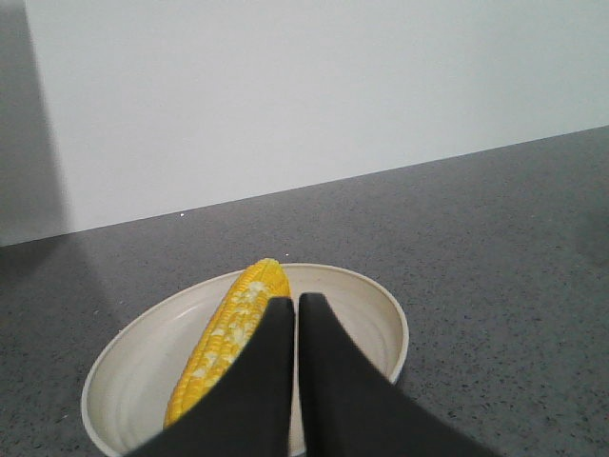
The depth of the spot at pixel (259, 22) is 60.2 centimetres.
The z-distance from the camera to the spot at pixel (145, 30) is 59.3 centimetres.
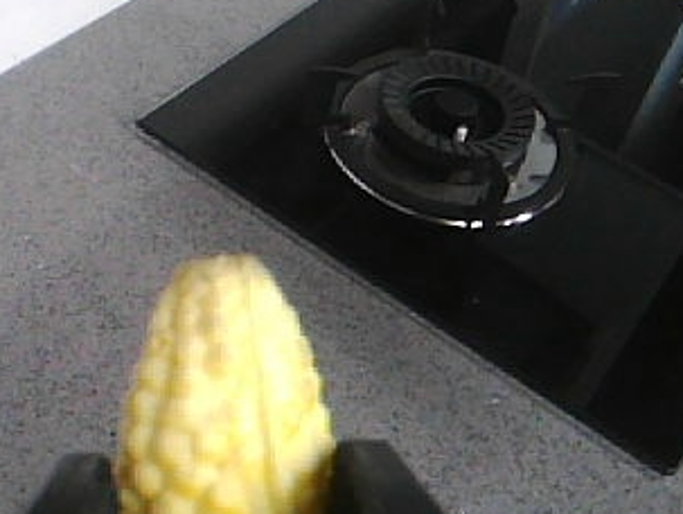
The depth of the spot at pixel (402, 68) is 77.0 centimetres.
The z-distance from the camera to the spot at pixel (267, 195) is 71.4 centimetres.
